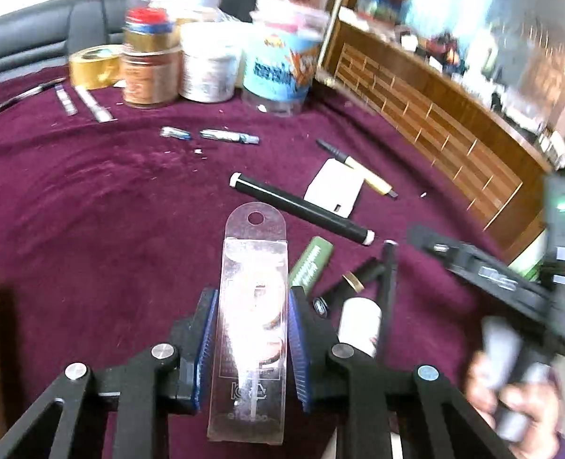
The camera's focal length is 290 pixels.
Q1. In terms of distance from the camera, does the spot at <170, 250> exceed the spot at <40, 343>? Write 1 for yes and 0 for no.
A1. 1

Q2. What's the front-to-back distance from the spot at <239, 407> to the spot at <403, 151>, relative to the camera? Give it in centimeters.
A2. 30.1 cm

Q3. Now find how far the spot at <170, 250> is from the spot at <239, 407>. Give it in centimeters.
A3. 15.3 cm

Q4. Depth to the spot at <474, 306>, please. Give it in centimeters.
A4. 26.5 cm

